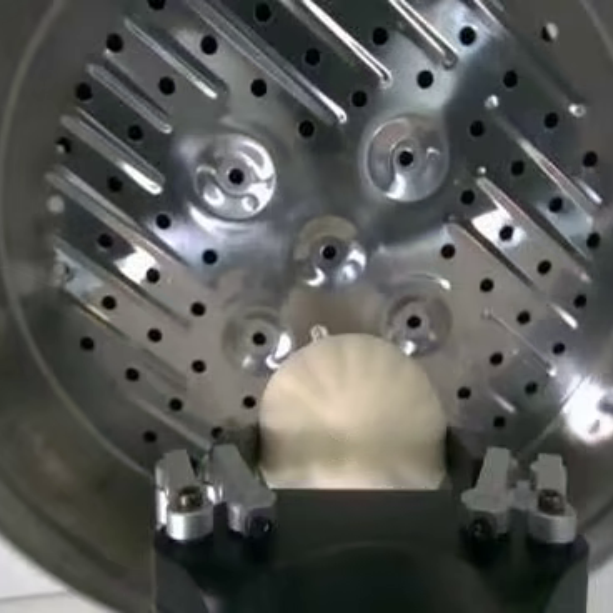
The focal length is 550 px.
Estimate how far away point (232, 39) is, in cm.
21.3
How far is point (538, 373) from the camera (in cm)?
26.2
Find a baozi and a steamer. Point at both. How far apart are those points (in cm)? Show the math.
Baozi: at (348, 408), depth ≈ 23.0 cm
Steamer: at (170, 217), depth ≈ 23.3 cm
Offset across the image ≈ 11.1 cm
Depth offset = 23.3 − 23.0 = 0.3 cm
Straight-line distance = √(offset across the image² + depth offset²) = √(11.1² + 0.3²) = 11.1 cm
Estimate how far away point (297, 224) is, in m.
0.234
